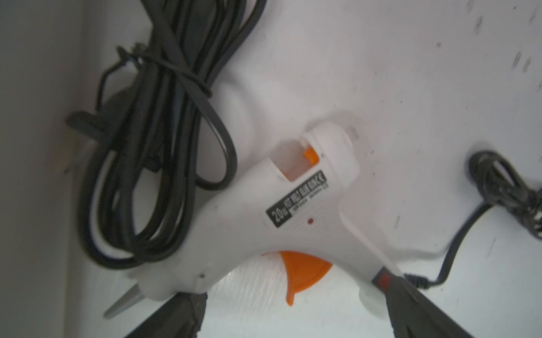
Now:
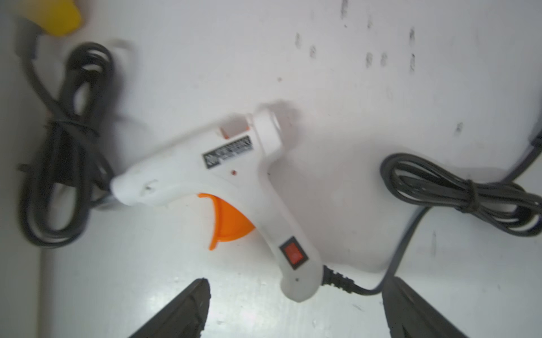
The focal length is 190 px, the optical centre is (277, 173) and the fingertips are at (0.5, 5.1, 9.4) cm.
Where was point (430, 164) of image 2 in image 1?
[512, 169]
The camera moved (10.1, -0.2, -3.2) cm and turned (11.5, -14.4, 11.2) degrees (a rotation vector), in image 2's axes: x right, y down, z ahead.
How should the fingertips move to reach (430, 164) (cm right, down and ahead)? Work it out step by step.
In image 1: (512, 169)
Lens distortion: small
With the camera's turn undone = (512, 169) rotated by (-11.5, 14.4, -11.2) degrees = (682, 140)
Parallax in x = 682 - 430 = 252 px
Pixels from centre = 682 - 277 = 405 px
Depth = (focal length * move right - pixels from centre * move ahead) / parallax = (190 * 10.1 - 405 * (-3.2)) / 252 = (1919 - (-1296)) / 252 = 3215 / 252 = 12.8 cm
Right of the camera = (x - centre x) * depth / focal length = (430 - 277) * 12.8 / 190 = 10.3 cm
Down from the camera = (y - centre y) * depth / focal length = (164 - 173) * 12.8 / 190 = -0.6 cm
Offset = (right, down, depth) - fingertips = (10.3, -0.6, 12.8) - (0.5, 5.1, 9.4) = (9.8, -5.7, 3.4) cm
Would the fingertips close on that exact spot? no
